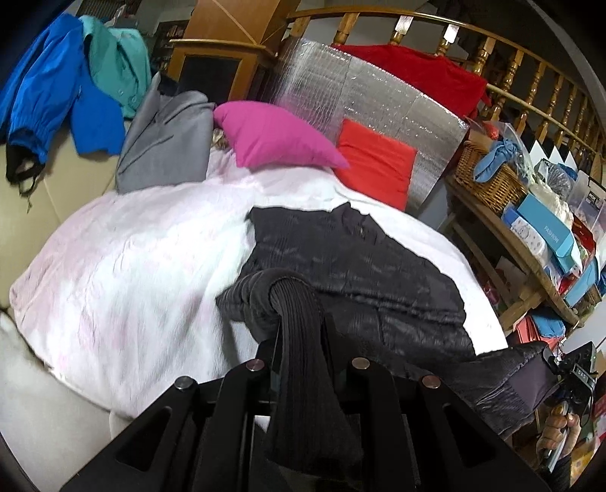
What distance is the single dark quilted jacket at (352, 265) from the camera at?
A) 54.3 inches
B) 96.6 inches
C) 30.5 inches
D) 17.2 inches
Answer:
D
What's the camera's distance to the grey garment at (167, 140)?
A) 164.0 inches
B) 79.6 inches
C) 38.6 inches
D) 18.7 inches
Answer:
D
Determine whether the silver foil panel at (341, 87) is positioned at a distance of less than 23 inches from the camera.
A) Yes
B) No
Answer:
B
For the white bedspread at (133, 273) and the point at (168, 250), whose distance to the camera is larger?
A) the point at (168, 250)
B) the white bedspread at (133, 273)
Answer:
A
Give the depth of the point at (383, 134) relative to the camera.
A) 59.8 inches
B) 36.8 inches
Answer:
B
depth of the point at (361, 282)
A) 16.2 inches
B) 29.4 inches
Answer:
A
